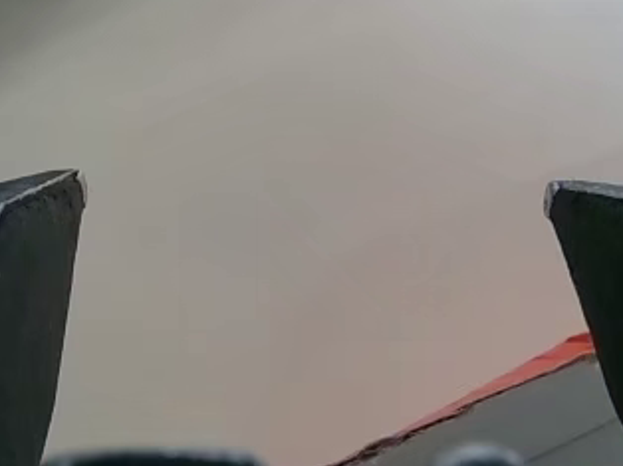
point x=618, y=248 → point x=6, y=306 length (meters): 0.064
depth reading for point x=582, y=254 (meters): 0.098
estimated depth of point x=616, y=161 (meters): 0.236
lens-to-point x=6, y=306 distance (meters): 0.072
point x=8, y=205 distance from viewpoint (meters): 0.075
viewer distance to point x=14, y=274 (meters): 0.074
